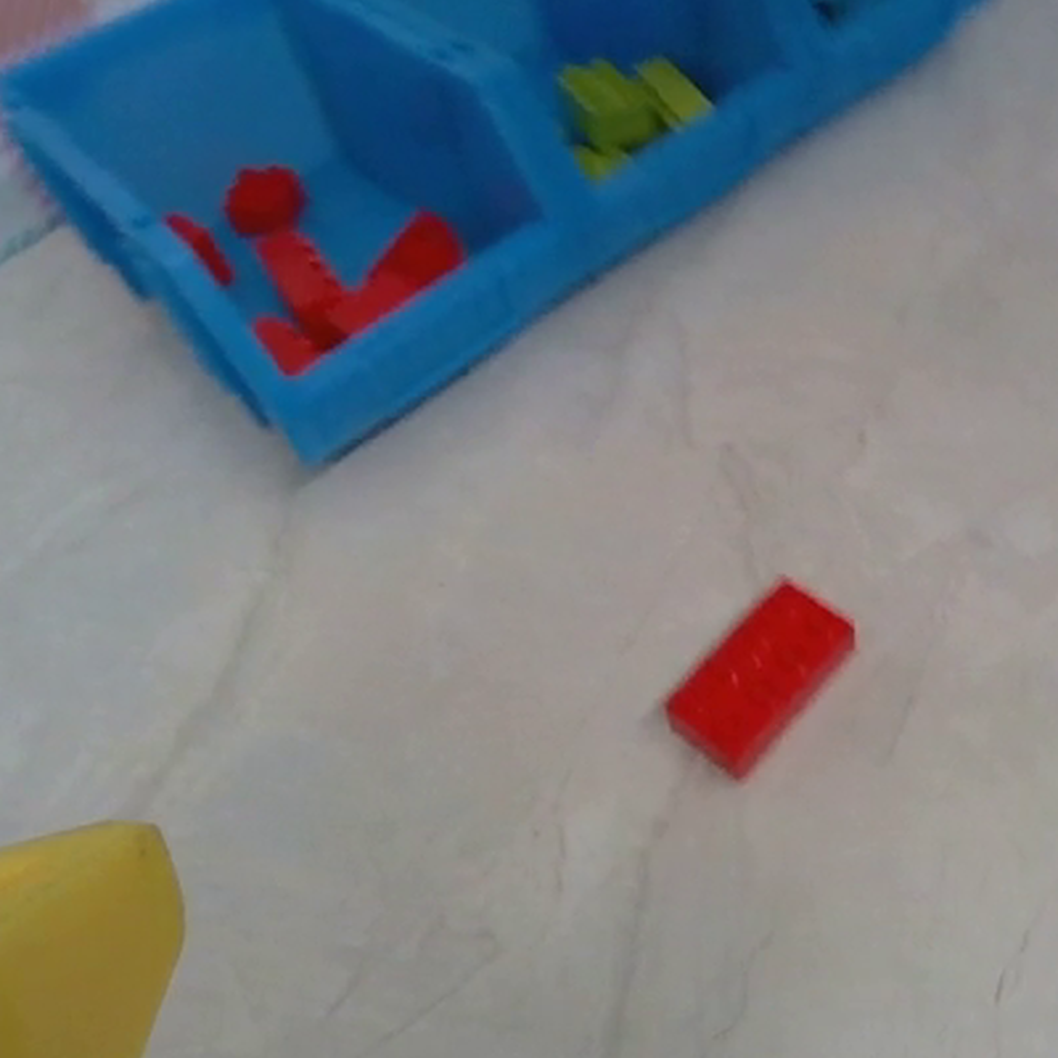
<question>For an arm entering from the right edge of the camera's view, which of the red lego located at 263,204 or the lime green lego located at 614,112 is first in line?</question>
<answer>the lime green lego</answer>
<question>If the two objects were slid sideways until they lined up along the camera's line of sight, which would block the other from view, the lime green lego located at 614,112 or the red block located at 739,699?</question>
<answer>the red block</answer>
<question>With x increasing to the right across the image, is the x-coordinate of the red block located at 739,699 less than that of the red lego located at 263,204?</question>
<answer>no</answer>
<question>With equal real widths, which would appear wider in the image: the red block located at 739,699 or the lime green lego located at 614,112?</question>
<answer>the red block</answer>
